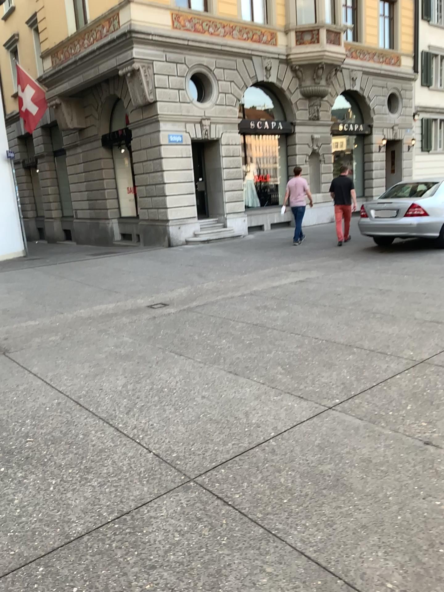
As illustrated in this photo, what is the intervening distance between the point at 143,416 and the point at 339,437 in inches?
51.1

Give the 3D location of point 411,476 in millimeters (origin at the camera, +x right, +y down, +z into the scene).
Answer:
(918, 886, 2400)

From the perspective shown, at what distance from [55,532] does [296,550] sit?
108cm

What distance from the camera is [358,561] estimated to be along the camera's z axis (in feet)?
6.22

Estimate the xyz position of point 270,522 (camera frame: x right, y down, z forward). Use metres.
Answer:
(0.21, 1.00, 2.15)

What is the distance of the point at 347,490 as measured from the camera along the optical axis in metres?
2.34

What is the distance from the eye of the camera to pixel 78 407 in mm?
3564

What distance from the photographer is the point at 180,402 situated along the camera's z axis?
3.50 metres

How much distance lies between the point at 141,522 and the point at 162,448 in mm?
635

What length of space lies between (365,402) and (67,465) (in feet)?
6.22

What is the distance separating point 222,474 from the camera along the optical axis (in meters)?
2.55

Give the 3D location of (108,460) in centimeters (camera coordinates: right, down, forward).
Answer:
(-64, 94, 278)

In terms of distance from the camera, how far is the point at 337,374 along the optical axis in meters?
3.78

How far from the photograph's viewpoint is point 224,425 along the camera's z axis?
3.09 m

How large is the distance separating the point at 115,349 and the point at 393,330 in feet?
8.83

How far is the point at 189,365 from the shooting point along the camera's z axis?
14.0ft

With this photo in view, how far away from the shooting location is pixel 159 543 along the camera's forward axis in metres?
2.09
